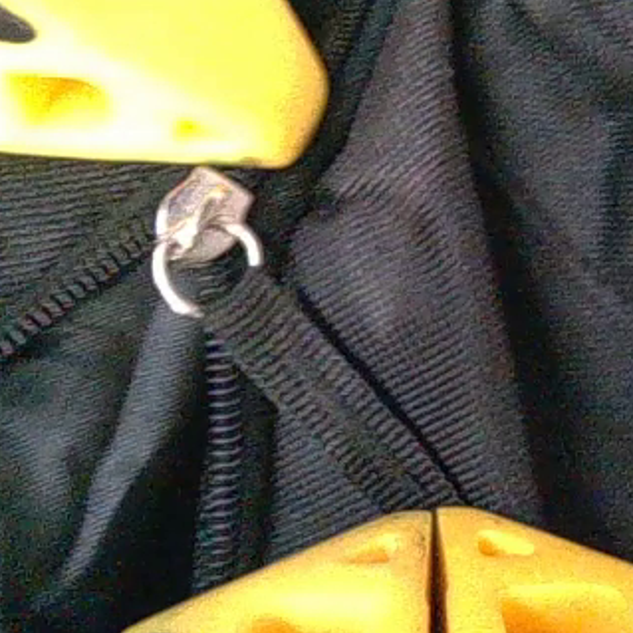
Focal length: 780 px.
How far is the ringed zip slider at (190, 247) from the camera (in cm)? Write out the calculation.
True size: about 1.6 cm
Edge pixels: (153, 279), (252, 196)
Apparent size = sqrt((252 - 153)^2 + (279 - 196)^2) = 129 px
Distance = focal length * true size / apparent size = 780 * 1.6 / 129 = 9.7 cm
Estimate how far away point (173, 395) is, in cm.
9.3
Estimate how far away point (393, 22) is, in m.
0.115
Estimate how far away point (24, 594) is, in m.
0.088
